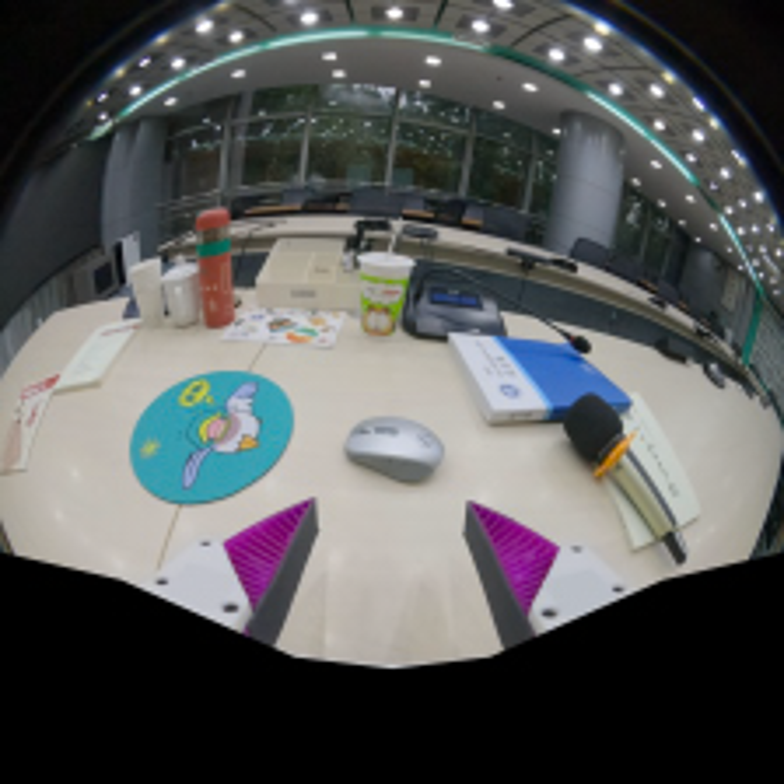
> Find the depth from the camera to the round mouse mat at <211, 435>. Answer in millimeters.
301 mm
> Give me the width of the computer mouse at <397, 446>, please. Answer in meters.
0.059 m
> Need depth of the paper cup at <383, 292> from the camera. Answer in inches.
18.0 in
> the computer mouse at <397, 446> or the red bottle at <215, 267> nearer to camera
The computer mouse
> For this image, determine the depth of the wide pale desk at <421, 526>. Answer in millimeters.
256 mm
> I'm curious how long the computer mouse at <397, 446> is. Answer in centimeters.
9.1 cm
